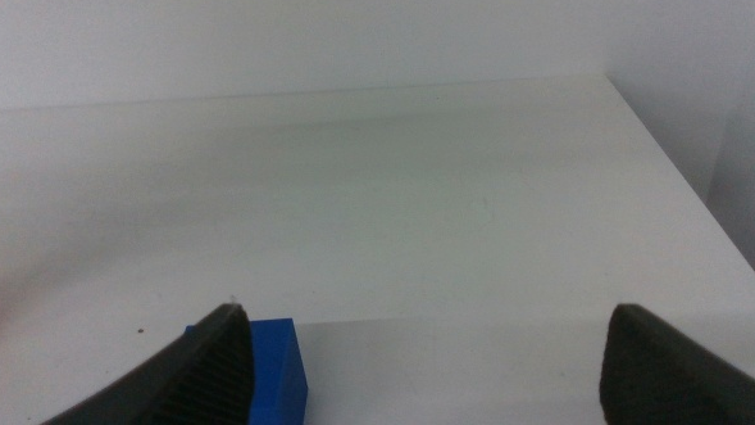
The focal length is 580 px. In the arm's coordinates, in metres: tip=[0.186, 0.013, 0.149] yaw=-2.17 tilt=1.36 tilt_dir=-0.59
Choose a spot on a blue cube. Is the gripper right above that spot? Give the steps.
Blue cube: pixel (274, 367)
Going straight down, the gripper lands: below the picture
Error right in the picture ≈ -0.064 m
Error up in the picture ≈ 0.090 m
Picture right, in the arm's axes = (cos(yaw), sin(yaw)) = (cos(-2.17), sin(-2.17)) = (-0.564, -0.826)
Picture up, in the arm's axes = (-sin(yaw), cos(yaw)) = (0.826, -0.564)
Move = error right × picture right + error up × picture up = -0.064 × (-0.564, -0.826) + 0.090 × (0.826, -0.564) = (0.110, 0.002) m
Target = tip + move = (0.186, 0.013) + (0.110, 0.002) = (0.296, 0.015) m
Length of the move = √(0.110² + 0.002²) = 0.110 m
Lined up (within 0.02 m)? 0.110 ≥ 0.02, so no
